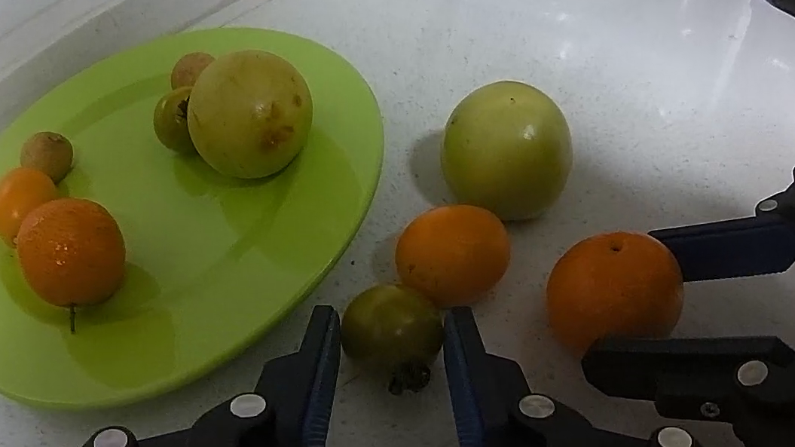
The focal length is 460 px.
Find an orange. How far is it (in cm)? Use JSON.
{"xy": [453, 253], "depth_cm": 13.3}
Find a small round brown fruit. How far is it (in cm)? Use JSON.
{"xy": [47, 151], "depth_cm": 17.2}
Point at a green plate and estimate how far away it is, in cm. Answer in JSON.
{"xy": [222, 256], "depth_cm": 15.6}
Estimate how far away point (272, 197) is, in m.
0.173
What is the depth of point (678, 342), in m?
0.089
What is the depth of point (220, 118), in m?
0.153
